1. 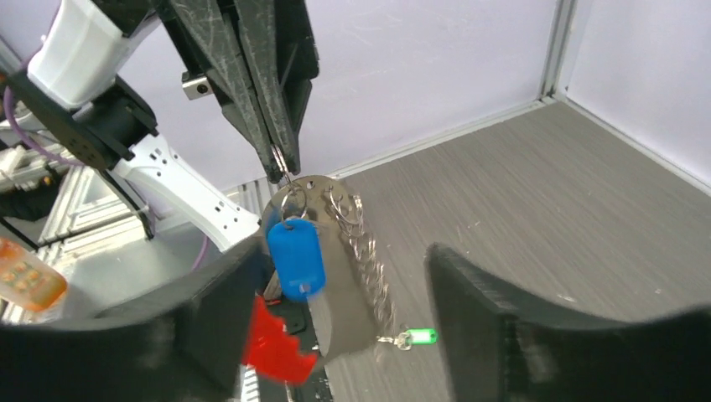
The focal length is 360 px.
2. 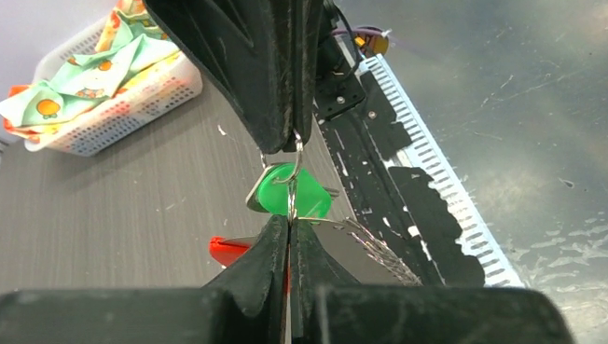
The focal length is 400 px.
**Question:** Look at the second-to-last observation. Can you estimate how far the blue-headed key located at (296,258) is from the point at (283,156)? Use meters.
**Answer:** Around 0.045 m.

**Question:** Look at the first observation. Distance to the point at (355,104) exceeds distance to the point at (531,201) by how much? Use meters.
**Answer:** 0.129 m farther.

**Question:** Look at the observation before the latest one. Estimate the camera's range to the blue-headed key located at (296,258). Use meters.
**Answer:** It's 0.160 m away.

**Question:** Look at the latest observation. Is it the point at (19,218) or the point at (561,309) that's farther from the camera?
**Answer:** the point at (19,218)

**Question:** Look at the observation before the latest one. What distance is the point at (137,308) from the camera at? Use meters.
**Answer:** Roughly 0.078 m from the viewpoint.

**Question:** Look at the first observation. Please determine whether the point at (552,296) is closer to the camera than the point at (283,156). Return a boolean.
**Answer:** false

